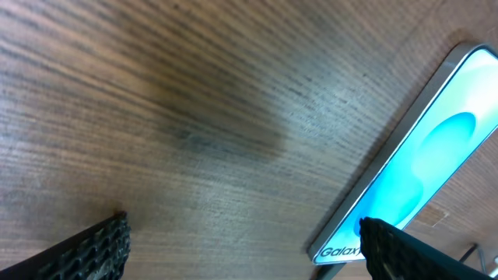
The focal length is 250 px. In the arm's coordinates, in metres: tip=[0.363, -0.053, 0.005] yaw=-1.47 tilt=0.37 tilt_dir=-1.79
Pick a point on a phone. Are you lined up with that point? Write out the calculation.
Phone: at (448, 123)
Going straight down, the gripper lands at: (232, 196)
Offset right in the picture ≈ 0.113 m
Offset up in the picture ≈ 0.019 m
Picture right, in the arm's axes = (cos(yaw), sin(yaw)) = (cos(-1.47), sin(-1.47)) = (0.101, -0.995)
Picture up, in the arm's axes = (-sin(yaw), cos(yaw)) = (0.995, 0.101)
Move = offset right × picture right + offset up × picture up = 0.113 × (0.101, -0.995) + 0.019 × (0.995, 0.101) = (0.030, -0.111) m
Goal = tip + move = (0.363, -0.053) + (0.030, -0.111) = (0.393, -0.164) m
Length of the move = √(0.030² + (-0.111)²) = 0.115 m
Lined up (within 0.02 m)? 0.115 ≥ 0.02, so no
